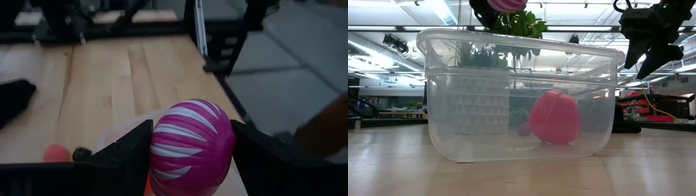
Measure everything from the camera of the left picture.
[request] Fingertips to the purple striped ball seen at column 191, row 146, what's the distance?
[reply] 28 mm
